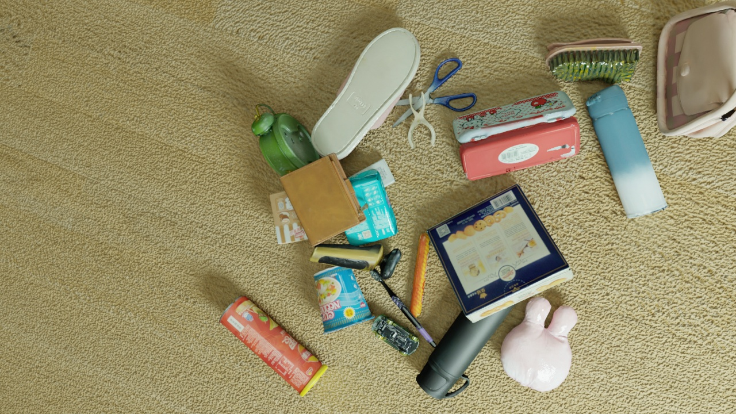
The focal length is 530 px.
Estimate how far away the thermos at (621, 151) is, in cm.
87.7
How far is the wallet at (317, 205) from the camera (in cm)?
89.5
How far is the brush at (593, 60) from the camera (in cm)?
88.9
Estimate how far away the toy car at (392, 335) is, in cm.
97.0
